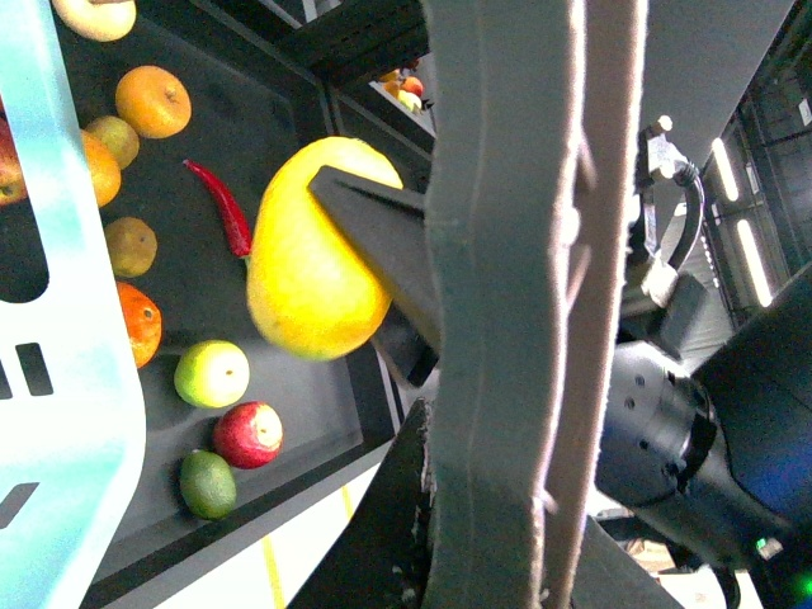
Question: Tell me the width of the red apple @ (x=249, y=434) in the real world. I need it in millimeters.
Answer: about 75 millimeters

